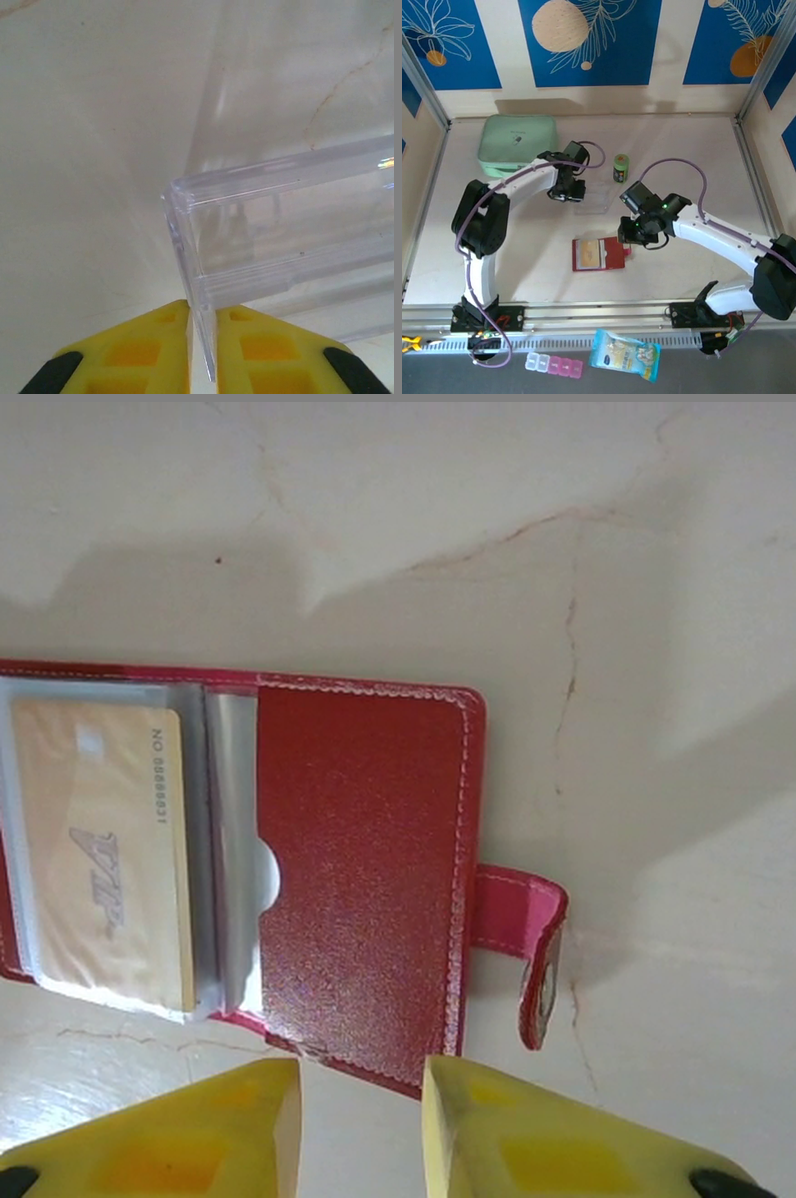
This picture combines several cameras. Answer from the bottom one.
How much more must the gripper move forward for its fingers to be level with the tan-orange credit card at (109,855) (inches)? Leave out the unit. 4.1
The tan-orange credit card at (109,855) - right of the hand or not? no
